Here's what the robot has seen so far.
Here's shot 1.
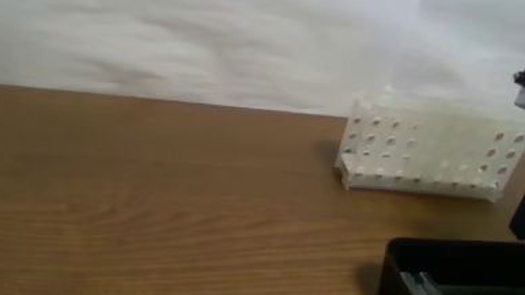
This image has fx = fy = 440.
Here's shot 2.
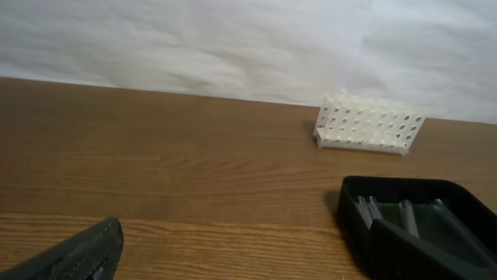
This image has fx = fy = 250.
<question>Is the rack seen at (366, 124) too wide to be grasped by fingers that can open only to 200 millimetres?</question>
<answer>No</answer>
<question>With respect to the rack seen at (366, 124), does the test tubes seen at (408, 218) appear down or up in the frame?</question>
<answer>Down</answer>
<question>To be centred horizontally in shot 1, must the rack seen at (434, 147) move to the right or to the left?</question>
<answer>Left</answer>
